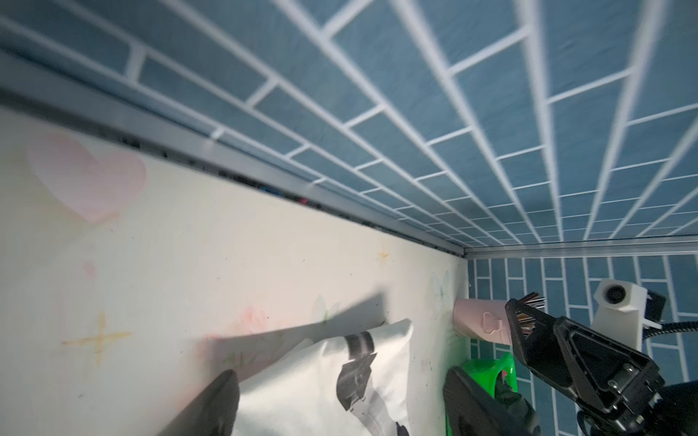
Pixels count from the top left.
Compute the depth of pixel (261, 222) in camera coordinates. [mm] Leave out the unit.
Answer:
243
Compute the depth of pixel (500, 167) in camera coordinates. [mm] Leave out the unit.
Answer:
250
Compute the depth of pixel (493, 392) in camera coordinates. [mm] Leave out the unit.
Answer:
489
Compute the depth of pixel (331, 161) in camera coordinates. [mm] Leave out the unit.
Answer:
255
